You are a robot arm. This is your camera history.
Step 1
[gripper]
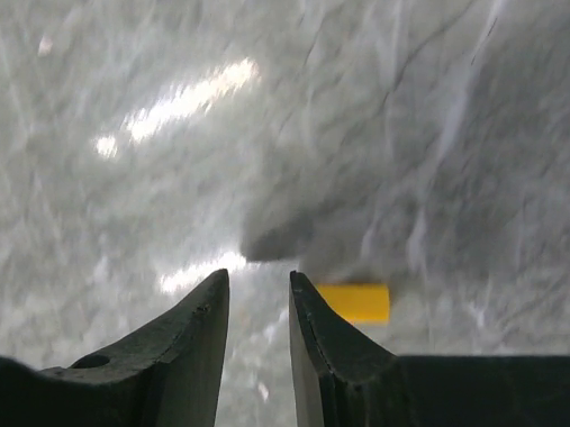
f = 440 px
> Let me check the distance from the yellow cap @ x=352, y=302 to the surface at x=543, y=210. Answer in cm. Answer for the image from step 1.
6.5 cm
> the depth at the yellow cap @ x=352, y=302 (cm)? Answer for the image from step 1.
15.0 cm
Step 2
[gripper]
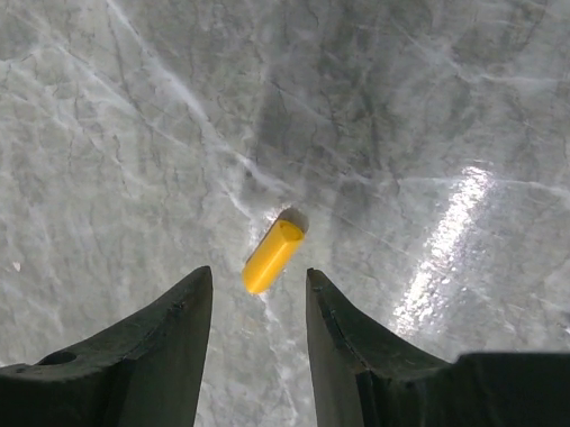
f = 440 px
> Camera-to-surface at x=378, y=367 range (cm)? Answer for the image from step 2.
7.1 cm
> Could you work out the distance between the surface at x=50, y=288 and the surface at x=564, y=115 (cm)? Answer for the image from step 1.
19.8 cm
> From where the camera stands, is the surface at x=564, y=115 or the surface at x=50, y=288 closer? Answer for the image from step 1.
The surface at x=564, y=115
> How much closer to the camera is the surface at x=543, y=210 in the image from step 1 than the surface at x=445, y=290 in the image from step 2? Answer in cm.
3.7 cm
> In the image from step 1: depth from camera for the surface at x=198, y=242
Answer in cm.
16.1 cm
